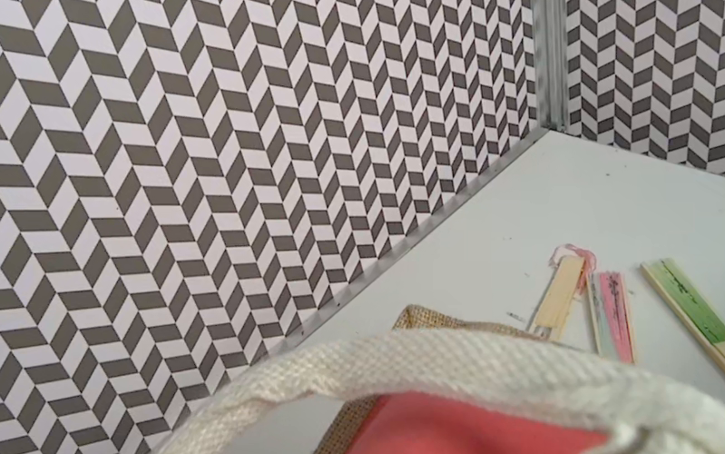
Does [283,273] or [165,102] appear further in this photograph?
[283,273]

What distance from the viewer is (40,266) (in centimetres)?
46.7

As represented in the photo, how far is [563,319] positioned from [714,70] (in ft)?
1.19

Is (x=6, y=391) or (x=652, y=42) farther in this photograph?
(x=652, y=42)

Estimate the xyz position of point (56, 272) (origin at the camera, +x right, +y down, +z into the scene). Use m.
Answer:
(-0.251, 0.035, 0.479)

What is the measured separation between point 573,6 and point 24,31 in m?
0.69

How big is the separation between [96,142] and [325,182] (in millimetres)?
263

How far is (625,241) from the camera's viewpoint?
688 mm

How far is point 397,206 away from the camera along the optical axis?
2.515 ft

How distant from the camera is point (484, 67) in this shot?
2.644 ft

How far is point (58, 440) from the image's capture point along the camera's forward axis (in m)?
0.53

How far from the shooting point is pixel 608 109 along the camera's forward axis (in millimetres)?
877

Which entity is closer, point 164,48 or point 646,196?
point 164,48

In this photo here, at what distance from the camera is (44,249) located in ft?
1.53

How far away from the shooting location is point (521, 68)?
34.11 inches

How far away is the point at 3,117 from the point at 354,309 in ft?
1.32

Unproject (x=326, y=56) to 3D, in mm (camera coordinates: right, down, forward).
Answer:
(-37, -164, 609)

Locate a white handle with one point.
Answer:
(425, 367)
